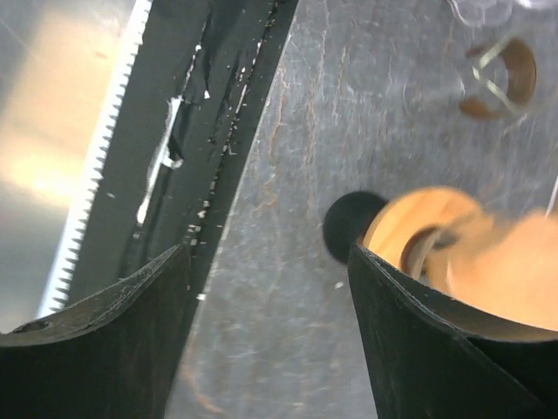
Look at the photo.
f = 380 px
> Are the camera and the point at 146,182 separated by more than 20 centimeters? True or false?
True.
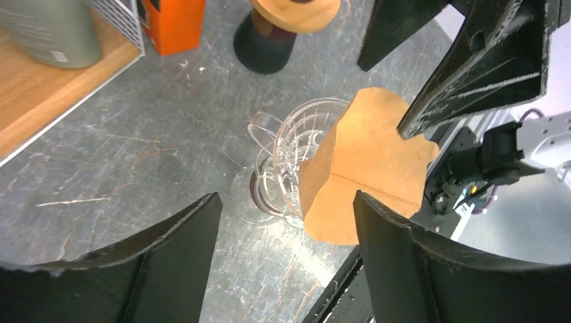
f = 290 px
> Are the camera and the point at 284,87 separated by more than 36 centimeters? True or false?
True.
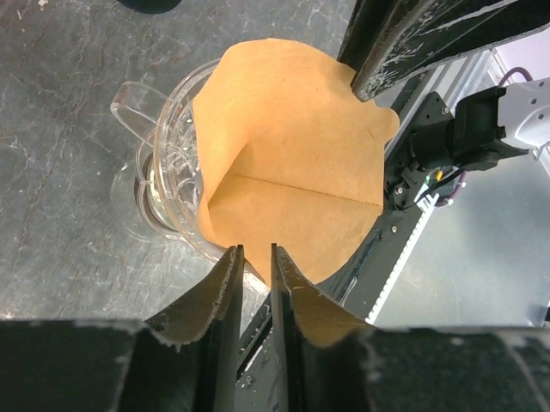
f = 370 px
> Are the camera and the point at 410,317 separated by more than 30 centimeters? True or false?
True.
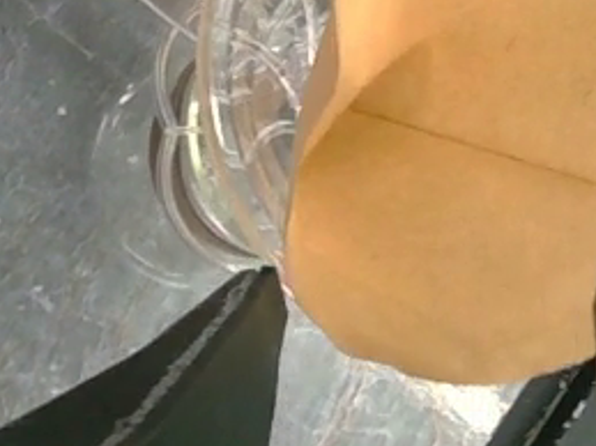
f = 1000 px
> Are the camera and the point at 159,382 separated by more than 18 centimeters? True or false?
False.
